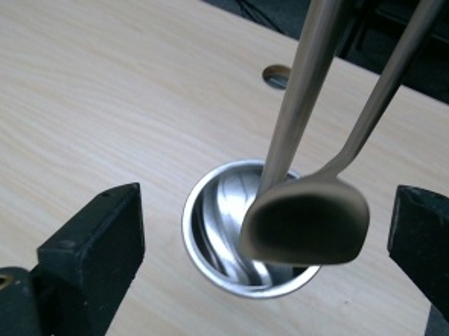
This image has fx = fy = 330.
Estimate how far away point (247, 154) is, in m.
0.374
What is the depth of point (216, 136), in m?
0.384
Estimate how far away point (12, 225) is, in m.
0.311
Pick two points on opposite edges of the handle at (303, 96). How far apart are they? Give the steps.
True size ≈ 1.6 cm
Edge pixels: (286, 91), (315, 100)
Size in pixels = √((315 − 286)² + (100 − 91)²) = 30 px
